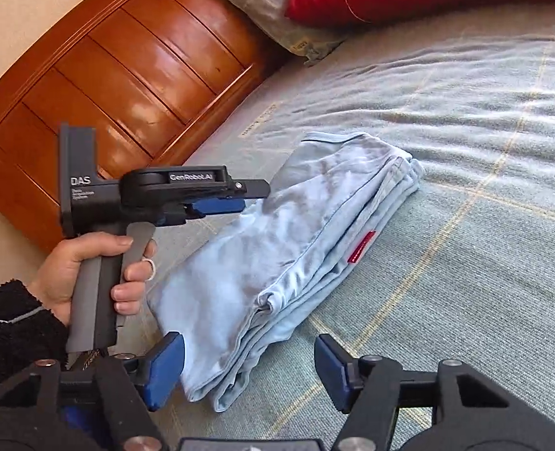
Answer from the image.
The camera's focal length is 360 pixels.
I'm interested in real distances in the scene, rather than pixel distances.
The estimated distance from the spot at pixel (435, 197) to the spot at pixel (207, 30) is 92 centimetres.
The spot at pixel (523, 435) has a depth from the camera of 5 centimetres.
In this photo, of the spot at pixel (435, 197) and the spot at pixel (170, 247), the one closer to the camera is the spot at pixel (435, 197).
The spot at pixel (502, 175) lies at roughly 25 centimetres from the camera.
